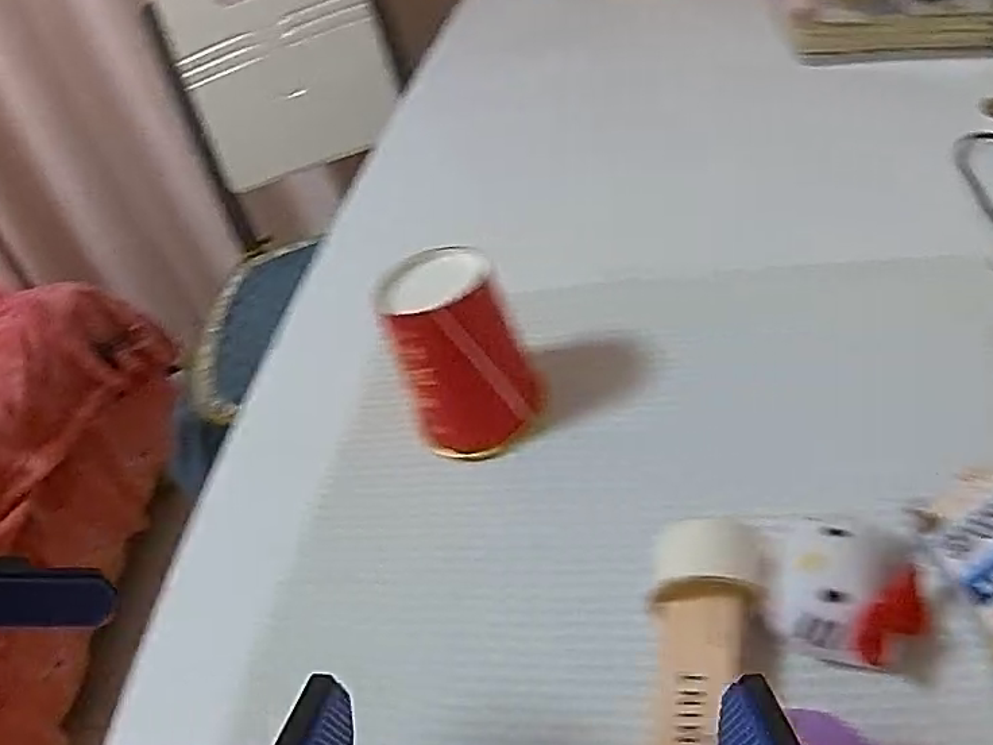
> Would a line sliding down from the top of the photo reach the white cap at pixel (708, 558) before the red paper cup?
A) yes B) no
B
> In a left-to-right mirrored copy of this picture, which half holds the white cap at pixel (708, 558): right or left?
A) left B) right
A
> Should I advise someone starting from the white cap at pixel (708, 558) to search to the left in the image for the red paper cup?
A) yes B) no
A
